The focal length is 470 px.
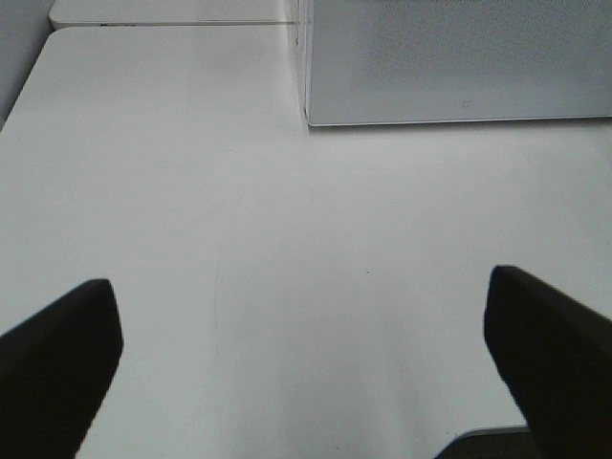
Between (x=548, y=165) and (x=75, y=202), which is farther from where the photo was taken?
(x=548, y=165)

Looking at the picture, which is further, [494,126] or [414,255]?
[494,126]

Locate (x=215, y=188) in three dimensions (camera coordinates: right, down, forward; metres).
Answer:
(-0.094, -0.021, 0.501)

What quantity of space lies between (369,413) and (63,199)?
36.2 cm

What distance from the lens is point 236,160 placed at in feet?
1.74

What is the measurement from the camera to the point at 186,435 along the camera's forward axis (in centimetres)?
34.3

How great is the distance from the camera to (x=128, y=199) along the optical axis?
48.9 cm

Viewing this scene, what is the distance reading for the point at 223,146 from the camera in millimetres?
542

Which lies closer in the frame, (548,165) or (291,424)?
(291,424)

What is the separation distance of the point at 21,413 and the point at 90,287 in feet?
0.11

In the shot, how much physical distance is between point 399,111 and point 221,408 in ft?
1.18

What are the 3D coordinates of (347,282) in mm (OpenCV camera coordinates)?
(39, 67, 428)

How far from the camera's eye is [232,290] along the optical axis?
0.42 meters

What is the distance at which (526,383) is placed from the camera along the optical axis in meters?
0.11

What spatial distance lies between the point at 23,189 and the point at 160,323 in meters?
0.23

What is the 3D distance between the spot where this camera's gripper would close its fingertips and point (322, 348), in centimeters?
27.9

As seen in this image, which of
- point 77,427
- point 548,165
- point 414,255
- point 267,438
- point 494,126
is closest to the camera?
point 77,427

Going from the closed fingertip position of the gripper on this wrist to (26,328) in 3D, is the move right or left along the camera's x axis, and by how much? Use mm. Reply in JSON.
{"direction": "left", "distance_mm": 53}

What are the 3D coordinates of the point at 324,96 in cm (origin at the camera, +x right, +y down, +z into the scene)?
(2.2, -12.1, 50.9)

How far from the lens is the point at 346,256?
446mm

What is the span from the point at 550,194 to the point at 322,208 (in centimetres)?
24.1

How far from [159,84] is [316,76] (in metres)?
0.24

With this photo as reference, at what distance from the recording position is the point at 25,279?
425 millimetres

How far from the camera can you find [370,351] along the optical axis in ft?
1.27

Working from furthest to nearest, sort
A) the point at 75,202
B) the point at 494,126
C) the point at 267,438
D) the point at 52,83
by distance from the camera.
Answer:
the point at 52,83 > the point at 494,126 > the point at 75,202 > the point at 267,438

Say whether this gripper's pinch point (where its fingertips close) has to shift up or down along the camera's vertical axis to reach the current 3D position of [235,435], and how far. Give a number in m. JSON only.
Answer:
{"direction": "down", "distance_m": 0.132}

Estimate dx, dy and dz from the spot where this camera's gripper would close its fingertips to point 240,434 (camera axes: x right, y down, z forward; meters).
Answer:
(-0.046, 0.132, 0.223)
